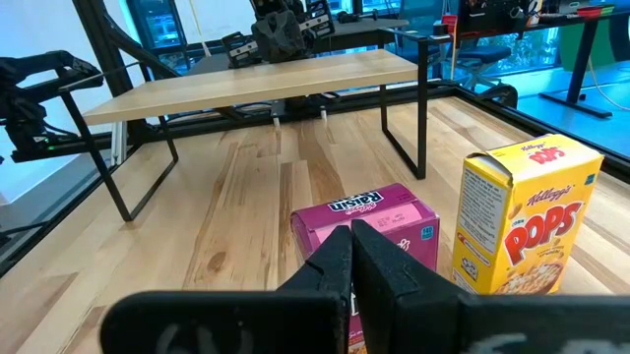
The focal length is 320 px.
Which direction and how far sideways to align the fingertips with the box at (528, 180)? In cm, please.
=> 11.1 centimeters to the right
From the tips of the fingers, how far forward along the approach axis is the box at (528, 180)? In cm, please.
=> approx. 7.9 centimeters
